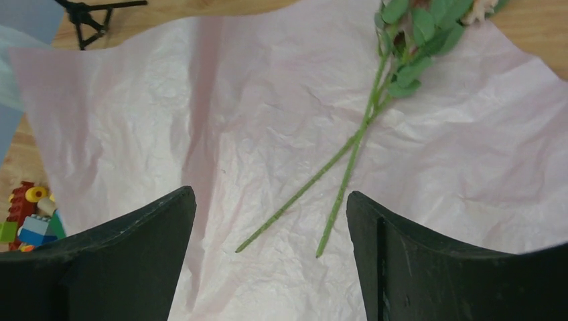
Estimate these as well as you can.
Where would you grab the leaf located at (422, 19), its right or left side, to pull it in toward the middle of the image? left
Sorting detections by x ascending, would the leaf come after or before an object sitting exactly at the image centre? after
